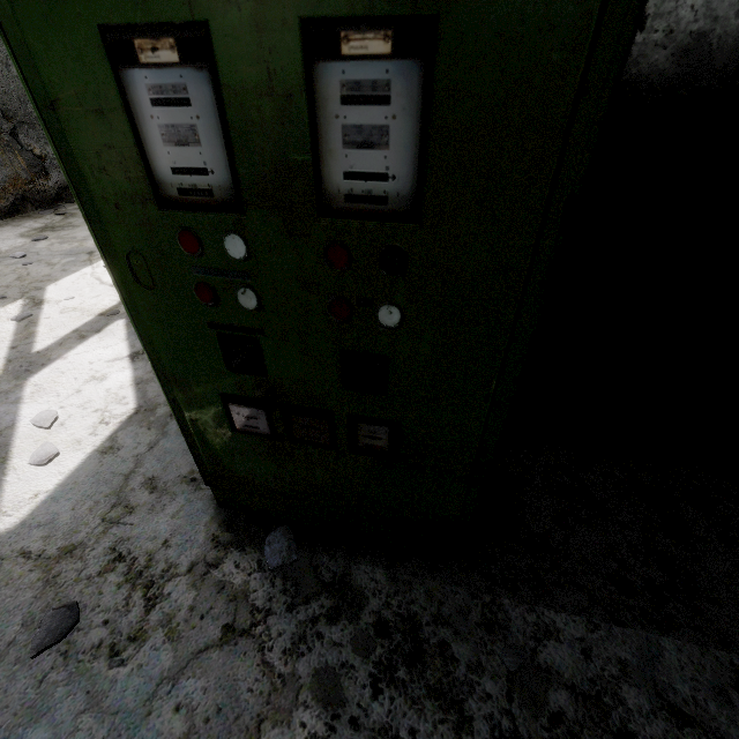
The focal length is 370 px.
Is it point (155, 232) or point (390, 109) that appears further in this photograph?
point (155, 232)

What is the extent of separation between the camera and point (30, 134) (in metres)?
6.45

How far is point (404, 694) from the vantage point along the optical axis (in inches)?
55.9

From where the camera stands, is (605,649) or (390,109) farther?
(605,649)

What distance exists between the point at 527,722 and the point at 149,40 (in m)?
2.32

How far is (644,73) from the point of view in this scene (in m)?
1.10

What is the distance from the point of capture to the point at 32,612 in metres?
1.64

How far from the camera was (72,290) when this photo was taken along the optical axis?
13.6ft

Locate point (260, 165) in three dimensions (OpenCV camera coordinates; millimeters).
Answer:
(-259, -485, 878)

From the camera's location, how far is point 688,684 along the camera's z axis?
145 cm

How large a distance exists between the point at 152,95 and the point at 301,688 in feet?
6.46

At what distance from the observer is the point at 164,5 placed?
2.41 ft

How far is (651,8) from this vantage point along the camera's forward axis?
1028 mm

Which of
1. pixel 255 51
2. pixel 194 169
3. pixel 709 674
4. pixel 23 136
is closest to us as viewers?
pixel 255 51

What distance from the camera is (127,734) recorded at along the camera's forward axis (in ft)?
4.37

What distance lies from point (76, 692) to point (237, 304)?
64.6 inches

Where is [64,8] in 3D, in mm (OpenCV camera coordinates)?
(-642, -759, 777)

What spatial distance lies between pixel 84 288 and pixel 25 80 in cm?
410

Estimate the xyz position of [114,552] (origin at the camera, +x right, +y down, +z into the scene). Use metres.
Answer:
(-1.27, 0.92, 1.85)

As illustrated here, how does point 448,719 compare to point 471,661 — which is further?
point 471,661

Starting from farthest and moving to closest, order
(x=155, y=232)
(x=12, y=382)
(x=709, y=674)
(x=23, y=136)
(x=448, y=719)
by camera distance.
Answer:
(x=23, y=136) > (x=12, y=382) > (x=709, y=674) > (x=448, y=719) > (x=155, y=232)

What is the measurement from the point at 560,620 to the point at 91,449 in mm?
2775

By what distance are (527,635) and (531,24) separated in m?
2.00
